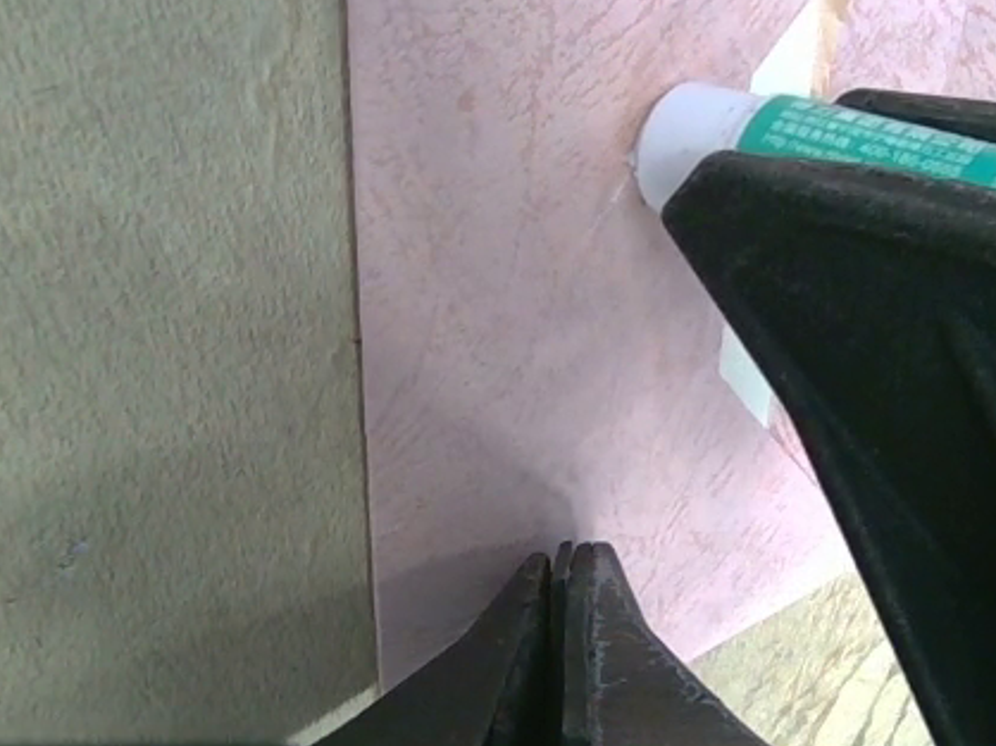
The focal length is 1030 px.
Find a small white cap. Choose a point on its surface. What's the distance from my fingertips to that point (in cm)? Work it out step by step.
Where the fingertips would meet: at (568, 559), depth ≈ 14.8 cm
Small white cap: at (701, 113), depth ≈ 12.6 cm
Forward = object depth − fingertip depth = 12.6 − 14.8 = -2.2 cm
Right of the fingertips ≈ 1.8 cm
Down from the fingertips ≈ -5.8 cm
Straight-line distance = √(forward² + right² + down²) = √((-2.2)² + 1.8² + (-5.8)²) = 6.5 cm
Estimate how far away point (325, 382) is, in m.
0.115
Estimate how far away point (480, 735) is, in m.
0.078
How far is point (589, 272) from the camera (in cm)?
13.5
